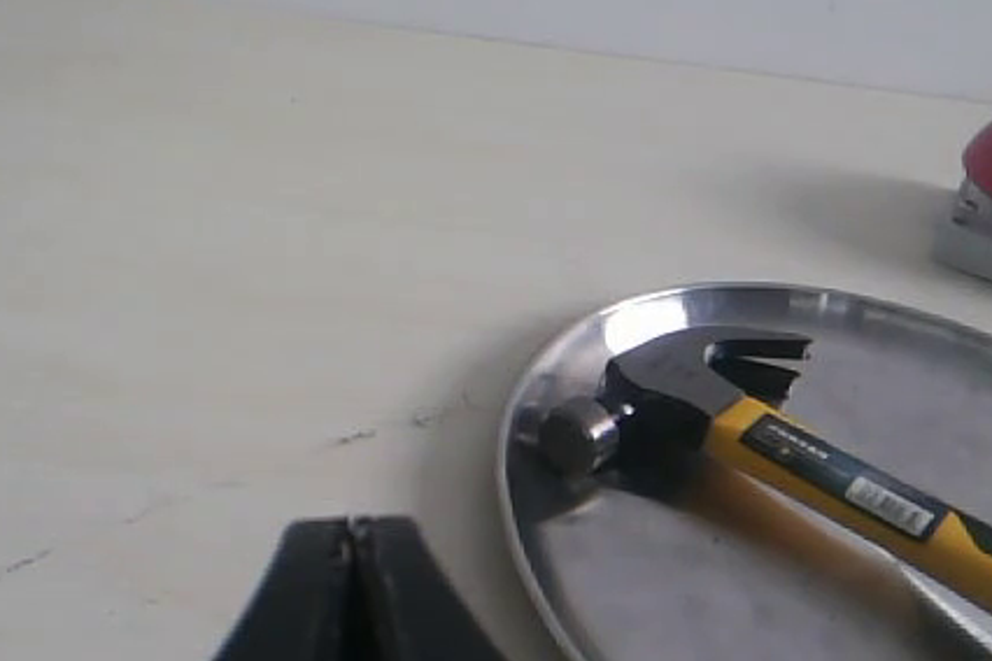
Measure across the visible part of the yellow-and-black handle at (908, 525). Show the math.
True size ≈ 1.8 cm
Edge pixels: (894, 552), (927, 493)
Size in pixels = √((927 - 894)² + (552 - 493)²) = 68 px
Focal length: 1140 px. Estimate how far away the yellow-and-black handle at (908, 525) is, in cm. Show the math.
Distance = focal length · true size / size in pixels = 1140 · 1.8 / 68 = 30.2 cm
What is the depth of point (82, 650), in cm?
28.8
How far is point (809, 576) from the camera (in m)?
0.334
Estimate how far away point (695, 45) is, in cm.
65.9
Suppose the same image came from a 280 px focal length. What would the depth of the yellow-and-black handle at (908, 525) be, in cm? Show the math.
Distance = focal length · true size / size in pixels = 280 · 1.8 / 68 = 7.4 cm
